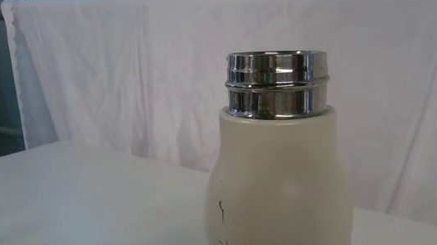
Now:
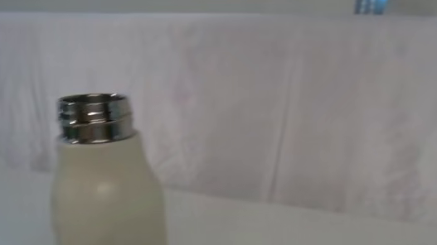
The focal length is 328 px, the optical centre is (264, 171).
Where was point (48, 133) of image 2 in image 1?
[151, 118]
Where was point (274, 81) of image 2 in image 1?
[414, 69]
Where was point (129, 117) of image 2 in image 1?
moved
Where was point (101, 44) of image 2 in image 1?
[212, 25]
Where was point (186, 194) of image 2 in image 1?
hidden
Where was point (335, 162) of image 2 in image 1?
out of view
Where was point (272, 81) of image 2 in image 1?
[412, 69]
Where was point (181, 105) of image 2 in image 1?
hidden
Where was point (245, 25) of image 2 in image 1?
out of view
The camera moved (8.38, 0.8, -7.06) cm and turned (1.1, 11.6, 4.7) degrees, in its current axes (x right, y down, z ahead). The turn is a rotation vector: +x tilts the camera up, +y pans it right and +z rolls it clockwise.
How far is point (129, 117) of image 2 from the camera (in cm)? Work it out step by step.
In image 1: it moved, so can't triangulate
Estimated depth ≈ 18.9 cm
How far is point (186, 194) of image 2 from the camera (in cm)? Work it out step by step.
In image 1: hidden, so can't triangulate
Estimated depth ≈ 59.2 cm
